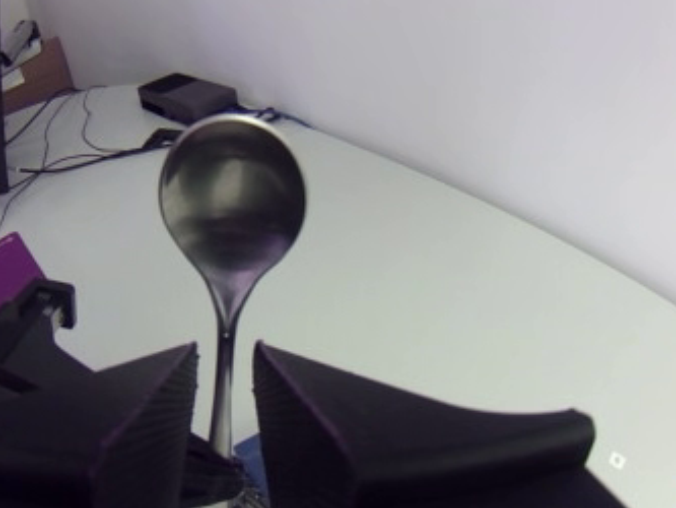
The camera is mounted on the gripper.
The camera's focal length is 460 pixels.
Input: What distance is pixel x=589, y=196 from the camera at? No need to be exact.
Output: ~56 centimeters
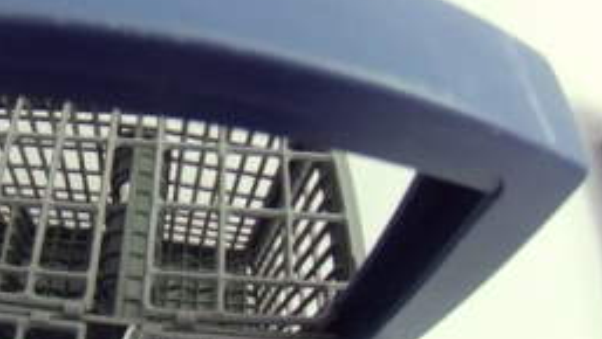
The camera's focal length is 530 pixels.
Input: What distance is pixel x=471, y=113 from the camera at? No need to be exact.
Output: ~4 centimeters
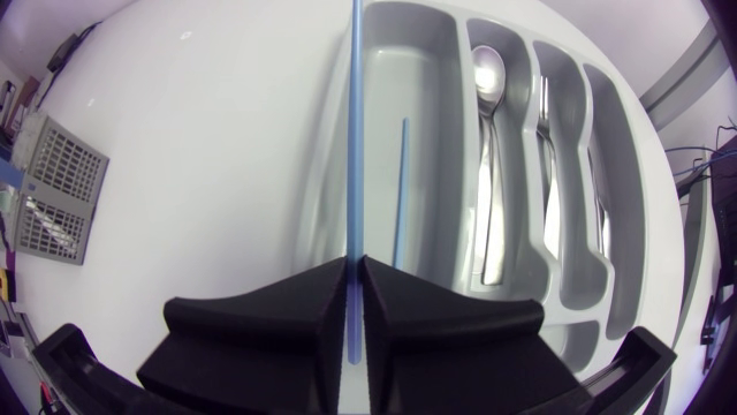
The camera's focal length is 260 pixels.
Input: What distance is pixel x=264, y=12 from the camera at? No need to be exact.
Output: ~26 centimeters
